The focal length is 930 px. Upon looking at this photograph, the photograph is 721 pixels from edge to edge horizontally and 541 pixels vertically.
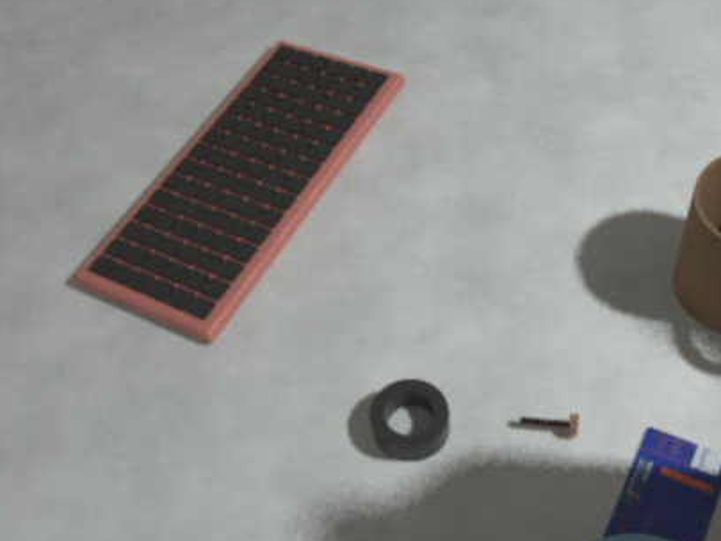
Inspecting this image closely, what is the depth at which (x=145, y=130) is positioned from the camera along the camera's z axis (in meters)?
0.832

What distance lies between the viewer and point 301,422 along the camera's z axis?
0.632 metres

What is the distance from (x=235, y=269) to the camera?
2.297 ft

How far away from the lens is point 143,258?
718 millimetres

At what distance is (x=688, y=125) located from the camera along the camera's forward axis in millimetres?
759

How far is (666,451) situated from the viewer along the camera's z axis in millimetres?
588

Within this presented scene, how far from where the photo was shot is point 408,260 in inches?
27.87

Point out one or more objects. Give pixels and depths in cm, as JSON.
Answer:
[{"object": "card", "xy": [670, 490], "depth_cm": 57.2}, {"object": "keyboard", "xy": [241, 189], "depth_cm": 75.1}]

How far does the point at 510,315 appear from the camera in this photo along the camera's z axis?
2.186ft
